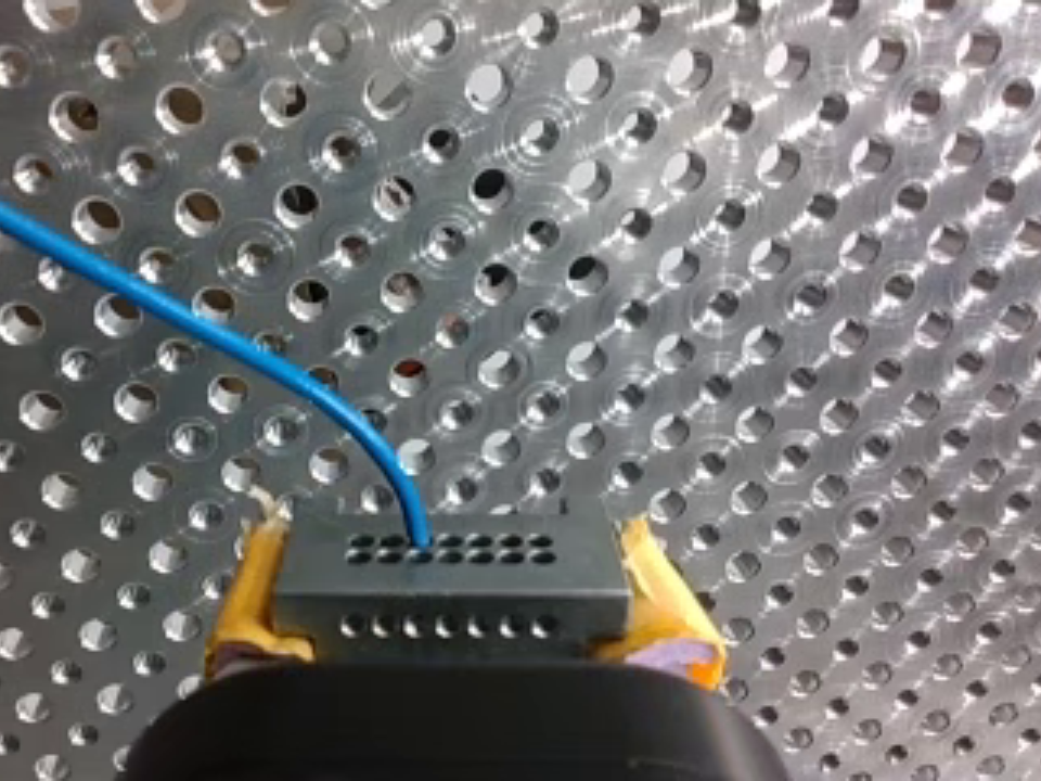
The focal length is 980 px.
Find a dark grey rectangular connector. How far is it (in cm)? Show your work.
Pixel: (509, 593)
Edges: (278, 582), (622, 582)
Span in the image = 622 - 278 = 344 px
True span ≈ 4.0 cm
Depth = focal length · true span / span in the image = 980 · 4.0 / 344 = 11.4 cm
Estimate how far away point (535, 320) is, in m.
0.22
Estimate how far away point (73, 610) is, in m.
0.24
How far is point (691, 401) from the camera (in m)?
0.23
